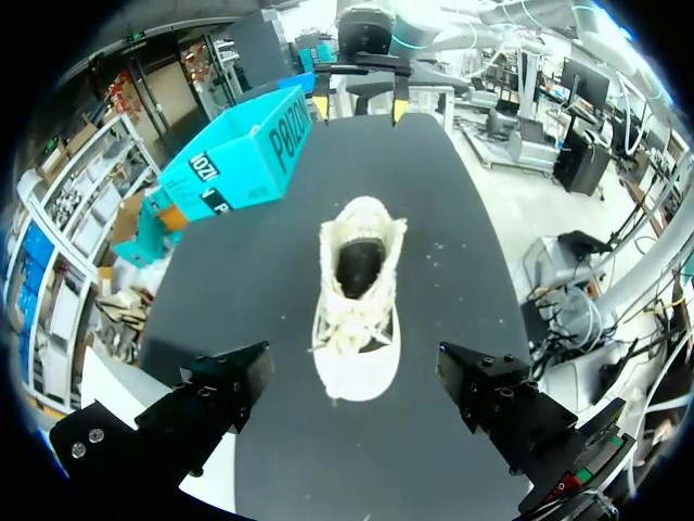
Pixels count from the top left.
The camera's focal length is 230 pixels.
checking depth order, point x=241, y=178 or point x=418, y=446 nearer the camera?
point x=418, y=446

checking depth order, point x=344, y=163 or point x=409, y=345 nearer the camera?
point x=409, y=345

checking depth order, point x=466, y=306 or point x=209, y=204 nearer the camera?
point x=466, y=306

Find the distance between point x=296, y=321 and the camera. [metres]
0.295

